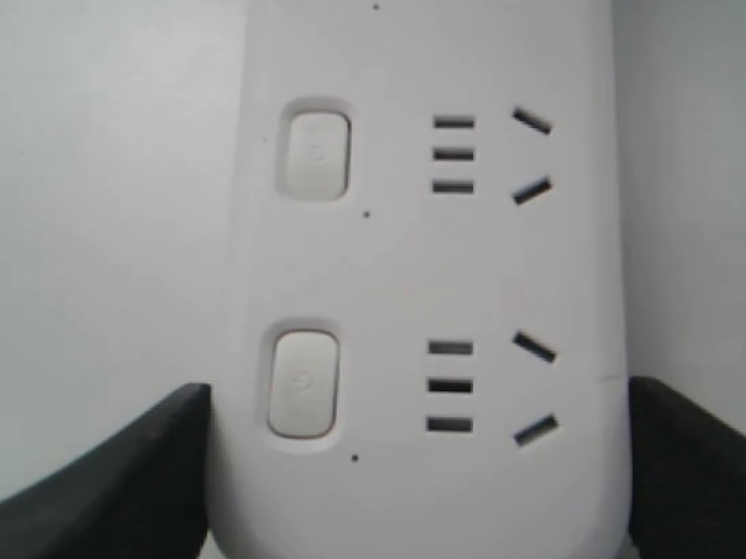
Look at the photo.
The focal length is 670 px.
| width of the end switch in scene | 10 millimetres |
| length estimate for the end switch | 16 millimetres |
